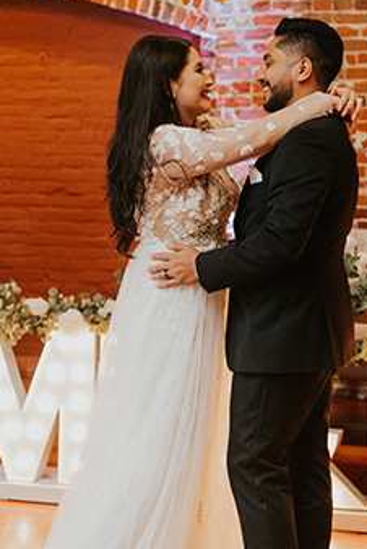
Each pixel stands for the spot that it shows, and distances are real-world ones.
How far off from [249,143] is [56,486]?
2.13 m

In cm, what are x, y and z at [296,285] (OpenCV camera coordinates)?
(29, 3, 282)

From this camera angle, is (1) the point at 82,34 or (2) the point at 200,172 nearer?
(2) the point at 200,172

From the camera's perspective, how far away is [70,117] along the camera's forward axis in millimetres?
7452

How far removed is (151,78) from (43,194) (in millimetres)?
4680

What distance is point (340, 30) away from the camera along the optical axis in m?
6.56

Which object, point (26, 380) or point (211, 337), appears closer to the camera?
point (211, 337)

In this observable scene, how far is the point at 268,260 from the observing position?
274 centimetres

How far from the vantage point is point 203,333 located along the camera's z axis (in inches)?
120

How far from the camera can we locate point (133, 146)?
2.99m

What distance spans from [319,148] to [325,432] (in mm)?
812

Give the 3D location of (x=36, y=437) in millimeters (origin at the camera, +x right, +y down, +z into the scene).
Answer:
(-590, 657, 4520)

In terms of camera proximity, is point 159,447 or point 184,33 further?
point 184,33

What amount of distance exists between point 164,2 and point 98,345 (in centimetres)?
307

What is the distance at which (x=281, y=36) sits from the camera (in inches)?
114

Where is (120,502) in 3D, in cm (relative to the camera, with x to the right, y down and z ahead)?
(-16, 61, 297)

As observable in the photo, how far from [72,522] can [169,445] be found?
35 centimetres

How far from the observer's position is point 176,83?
3.03m

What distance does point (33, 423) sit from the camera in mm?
4515

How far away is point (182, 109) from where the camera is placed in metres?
3.08

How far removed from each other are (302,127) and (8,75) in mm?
5145
